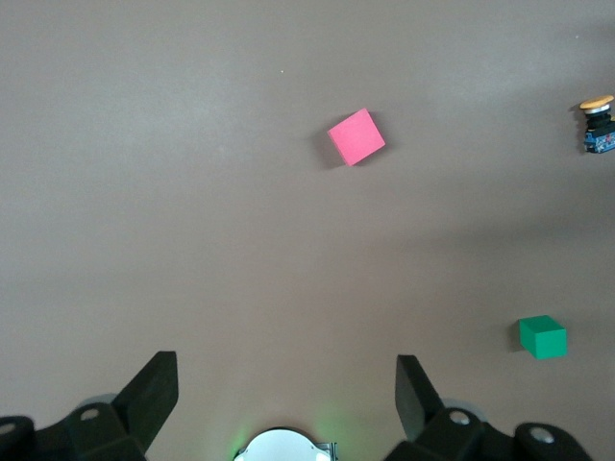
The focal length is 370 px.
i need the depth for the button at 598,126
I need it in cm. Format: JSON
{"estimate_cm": 54.6}
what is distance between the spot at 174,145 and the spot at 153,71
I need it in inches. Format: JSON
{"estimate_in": 4.4}
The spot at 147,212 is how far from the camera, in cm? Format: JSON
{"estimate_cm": 61.7}
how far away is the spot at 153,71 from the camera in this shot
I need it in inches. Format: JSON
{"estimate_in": 22.2}
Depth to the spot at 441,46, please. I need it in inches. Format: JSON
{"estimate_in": 21.6}
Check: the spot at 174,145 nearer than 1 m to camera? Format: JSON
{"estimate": true}
